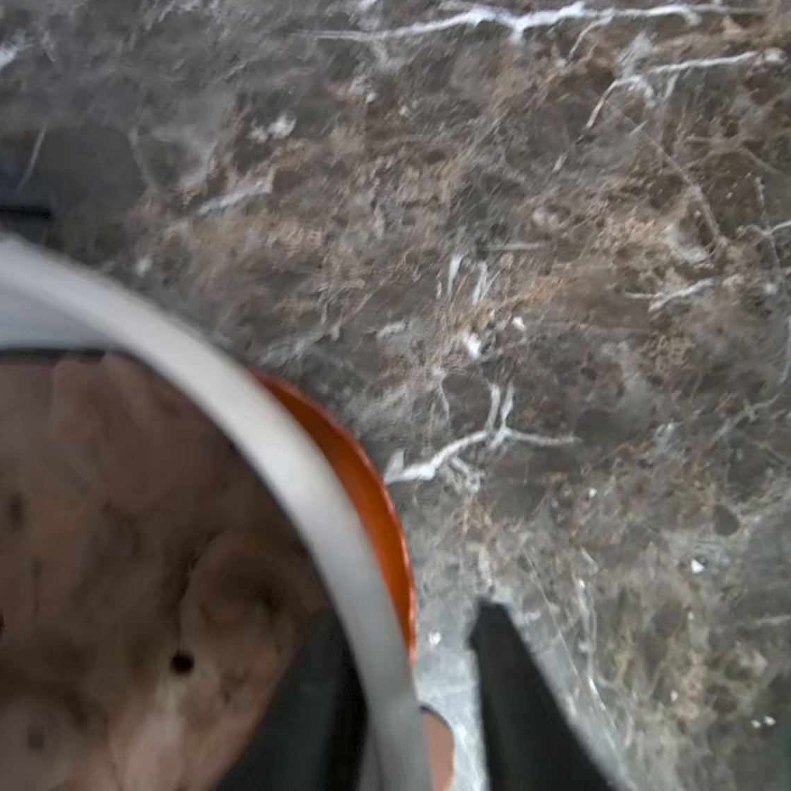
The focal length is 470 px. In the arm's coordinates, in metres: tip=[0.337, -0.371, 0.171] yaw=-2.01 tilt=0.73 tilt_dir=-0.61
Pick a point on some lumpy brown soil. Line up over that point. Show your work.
Lumpy brown soil: pixel (28, 555)
Going straight down, the gripper lands at: (412, 624)
Gap right in the image ≈ -0.095 m
Gap up in the image ≈ 0.009 m
Image right, in the arm's axes = (cos(yaw), sin(yaw)) = (cos(-2.01), sin(-2.01)) = (-0.425, -0.905)
Image up, in the arm's axes = (-sin(yaw), cos(yaw)) = (0.905, -0.425)
Move = gap right × image right + gap up × image up = -0.095 × (-0.425, -0.905) + 0.009 × (0.905, -0.425) = (0.049, 0.082) m
Target = tip + move = (0.337, -0.371) + (0.049, 0.082) = (0.386, -0.289) m
Distance to move = √(0.049² + 0.082²) = 0.096 m
Already lined up (within 0.02 m)? 0.096 ≥ 0.02, so no
